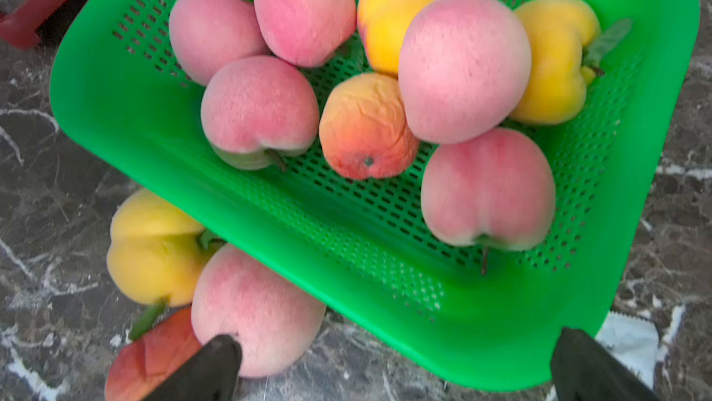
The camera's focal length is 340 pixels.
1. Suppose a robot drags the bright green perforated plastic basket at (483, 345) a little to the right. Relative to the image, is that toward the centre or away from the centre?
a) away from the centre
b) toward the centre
a) away from the centre
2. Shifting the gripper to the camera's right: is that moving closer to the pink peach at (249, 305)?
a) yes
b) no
b) no
